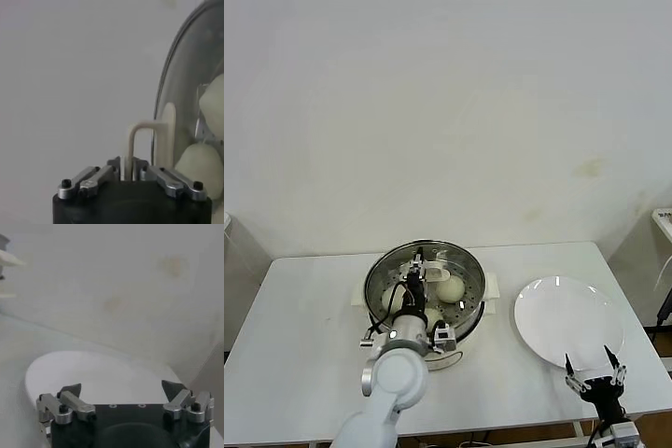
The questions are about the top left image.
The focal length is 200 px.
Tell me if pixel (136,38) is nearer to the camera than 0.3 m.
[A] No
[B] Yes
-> [A]
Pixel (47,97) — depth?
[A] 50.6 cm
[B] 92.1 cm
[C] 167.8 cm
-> [A]
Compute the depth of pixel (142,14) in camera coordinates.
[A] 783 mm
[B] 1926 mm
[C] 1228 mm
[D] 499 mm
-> [D]
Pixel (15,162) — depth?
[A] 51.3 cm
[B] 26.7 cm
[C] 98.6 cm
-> [A]
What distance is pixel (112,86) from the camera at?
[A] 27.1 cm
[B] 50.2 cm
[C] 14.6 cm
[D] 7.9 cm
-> [B]
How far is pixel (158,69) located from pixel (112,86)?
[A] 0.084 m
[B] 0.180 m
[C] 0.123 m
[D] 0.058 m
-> [C]
